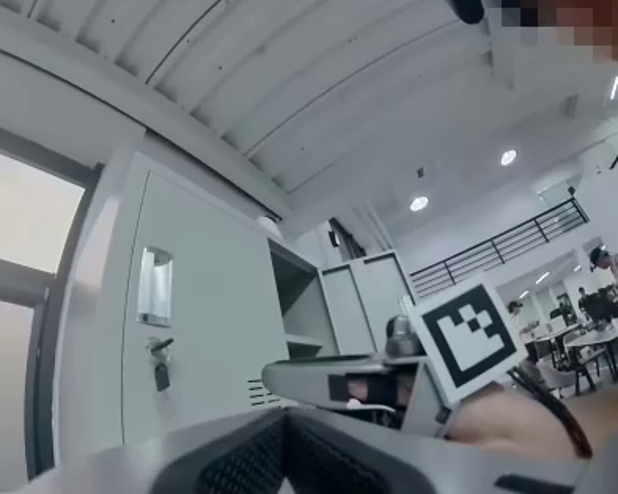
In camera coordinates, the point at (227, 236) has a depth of 42.3 cm.
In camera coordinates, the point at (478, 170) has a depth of 524.9 cm.
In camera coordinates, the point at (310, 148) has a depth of 163.8 cm.
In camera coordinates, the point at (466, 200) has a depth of 608.1 cm.
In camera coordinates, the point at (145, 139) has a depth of 99.8 cm.
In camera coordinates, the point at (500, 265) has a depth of 529.8 cm.
